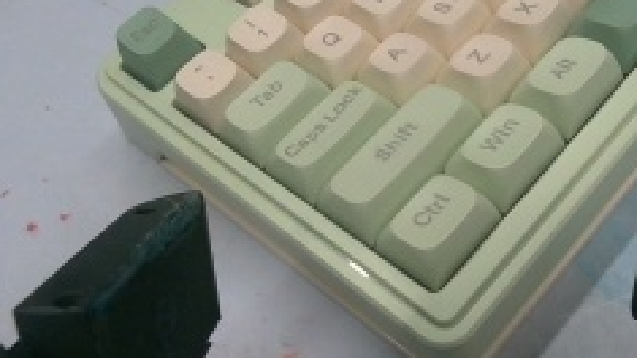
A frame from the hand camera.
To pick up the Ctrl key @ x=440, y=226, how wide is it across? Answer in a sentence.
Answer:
Measured across, the Ctrl key @ x=440, y=226 comes to 2.2 cm.
